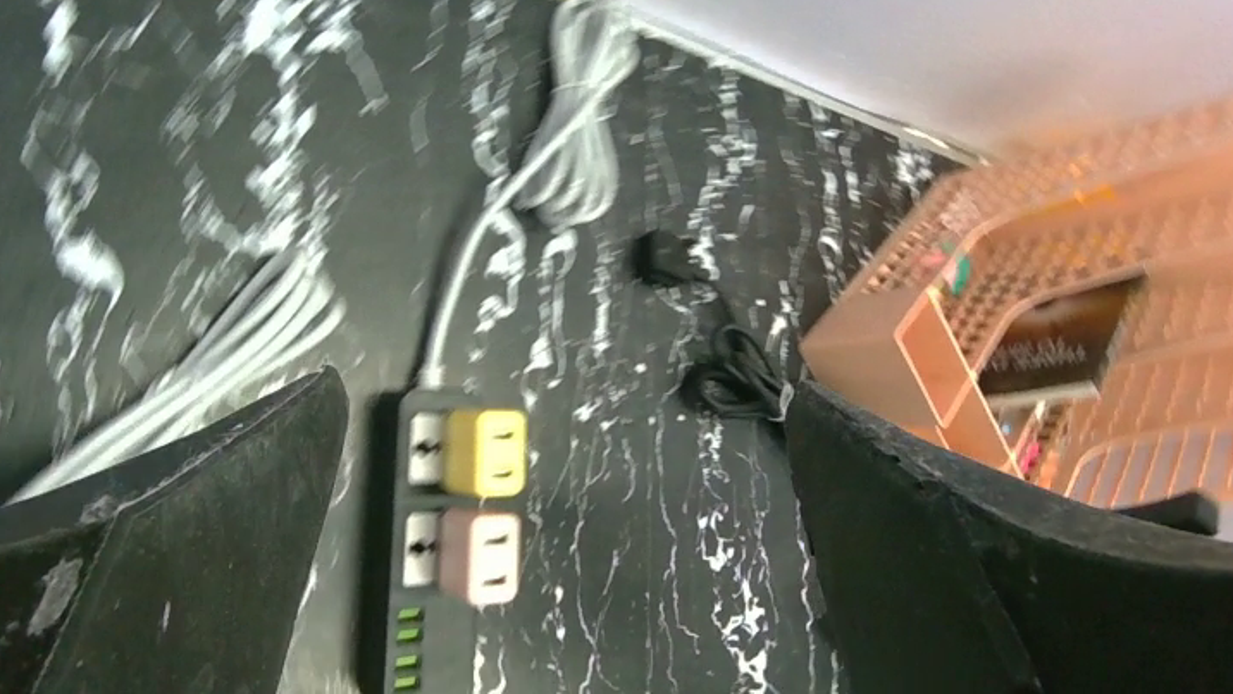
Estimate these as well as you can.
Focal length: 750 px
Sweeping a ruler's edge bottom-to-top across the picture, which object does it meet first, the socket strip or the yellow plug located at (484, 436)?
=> the socket strip
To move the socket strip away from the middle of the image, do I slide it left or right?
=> left
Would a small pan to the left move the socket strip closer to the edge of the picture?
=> no
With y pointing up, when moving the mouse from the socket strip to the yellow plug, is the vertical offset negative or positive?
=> positive
